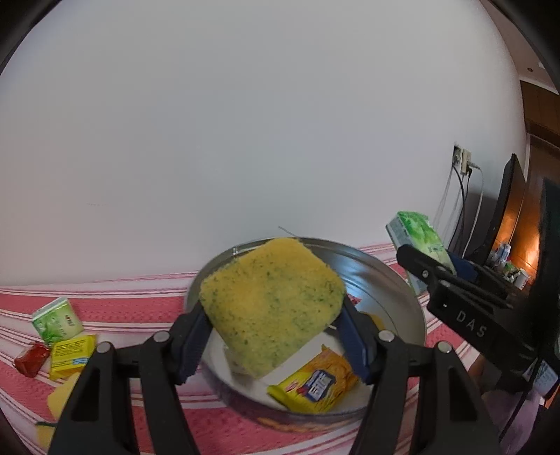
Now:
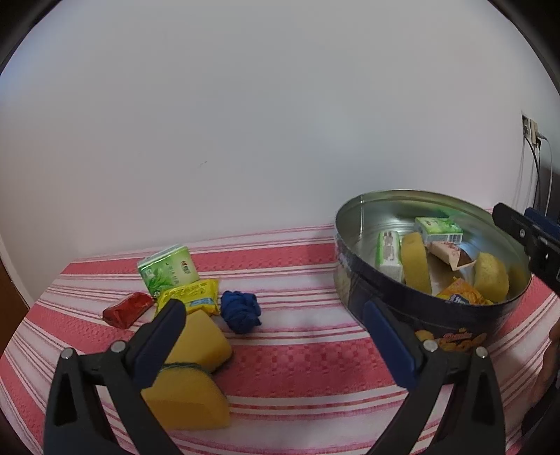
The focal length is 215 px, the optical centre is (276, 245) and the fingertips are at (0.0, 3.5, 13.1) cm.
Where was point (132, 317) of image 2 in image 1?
[36, 367]
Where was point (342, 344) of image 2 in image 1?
[197, 411]
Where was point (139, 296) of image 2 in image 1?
[37, 348]
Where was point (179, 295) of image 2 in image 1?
[64, 351]
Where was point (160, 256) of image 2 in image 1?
[46, 310]
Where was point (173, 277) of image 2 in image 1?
[60, 330]
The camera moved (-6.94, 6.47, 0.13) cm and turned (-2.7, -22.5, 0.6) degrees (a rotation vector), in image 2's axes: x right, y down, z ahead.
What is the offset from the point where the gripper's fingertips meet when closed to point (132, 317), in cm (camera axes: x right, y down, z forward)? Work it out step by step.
Same point in image 1: (36, 367)
Lens distortion: too large to triangulate
Estimated depth ≈ 21.2 cm
Right of the camera ≈ -17.9 cm
Down from the camera ≈ 9.1 cm
Offset = (right, down, depth) − fingertips = (-17.9, 9.1, 21.2) − (0.0, 3.5, 13.1) = (-17.9, 5.6, 8.1) cm
Between the fingers? no
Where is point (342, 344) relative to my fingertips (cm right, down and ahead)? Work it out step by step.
Same point in image 1: (197, 411)
Lens distortion: too large to triangulate
Estimated depth ≈ 17.3 cm
Right of the camera ≈ 5.9 cm
Down from the camera ≈ 8.9 cm
Offset = (right, down, depth) − fingertips = (5.9, 8.9, 17.3) − (0.0, 3.5, 13.1) = (5.9, 5.4, 4.2) cm
Between the fingers? no
